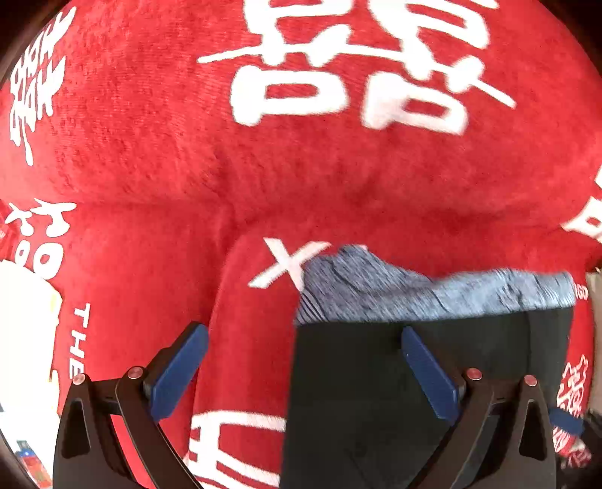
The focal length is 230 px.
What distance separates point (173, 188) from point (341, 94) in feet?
0.518

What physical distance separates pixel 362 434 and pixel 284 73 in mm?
192

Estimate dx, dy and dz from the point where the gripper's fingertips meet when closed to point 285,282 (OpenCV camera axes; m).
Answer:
(-0.016, -0.011, 0.076)

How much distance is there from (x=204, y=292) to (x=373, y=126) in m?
0.204

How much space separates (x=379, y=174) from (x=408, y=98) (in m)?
0.063

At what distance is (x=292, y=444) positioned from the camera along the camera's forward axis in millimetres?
93

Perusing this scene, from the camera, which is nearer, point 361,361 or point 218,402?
point 361,361

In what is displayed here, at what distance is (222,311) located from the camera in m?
0.211

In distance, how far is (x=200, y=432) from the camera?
160 millimetres

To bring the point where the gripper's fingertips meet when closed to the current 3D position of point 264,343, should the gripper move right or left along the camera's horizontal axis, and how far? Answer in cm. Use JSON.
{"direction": "left", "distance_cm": 3.4}

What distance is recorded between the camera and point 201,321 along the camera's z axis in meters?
0.205

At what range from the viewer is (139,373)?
6.3cm

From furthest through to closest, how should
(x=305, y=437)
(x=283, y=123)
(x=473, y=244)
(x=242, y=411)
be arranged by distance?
1. (x=473, y=244)
2. (x=242, y=411)
3. (x=283, y=123)
4. (x=305, y=437)

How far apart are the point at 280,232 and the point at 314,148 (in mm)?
102

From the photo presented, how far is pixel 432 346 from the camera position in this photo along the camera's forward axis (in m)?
0.080

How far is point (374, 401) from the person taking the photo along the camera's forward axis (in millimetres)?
96

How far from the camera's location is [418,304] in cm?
12.3

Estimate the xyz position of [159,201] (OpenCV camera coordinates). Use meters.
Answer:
(-0.144, -0.056, 0.196)

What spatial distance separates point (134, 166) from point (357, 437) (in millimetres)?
253

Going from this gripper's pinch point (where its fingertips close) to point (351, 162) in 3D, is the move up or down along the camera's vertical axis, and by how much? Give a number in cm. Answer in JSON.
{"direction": "up", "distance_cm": 9.8}

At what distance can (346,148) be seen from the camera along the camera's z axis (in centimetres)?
13.4

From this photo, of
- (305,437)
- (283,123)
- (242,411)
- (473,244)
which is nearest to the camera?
(305,437)

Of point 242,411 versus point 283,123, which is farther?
point 242,411

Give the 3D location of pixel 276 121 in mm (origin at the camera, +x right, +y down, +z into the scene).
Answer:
(-16, -80, 120)

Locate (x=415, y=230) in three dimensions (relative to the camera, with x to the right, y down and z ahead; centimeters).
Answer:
(11.1, -2.5, 21.0)

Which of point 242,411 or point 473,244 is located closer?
point 242,411

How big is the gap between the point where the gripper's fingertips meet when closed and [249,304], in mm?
89
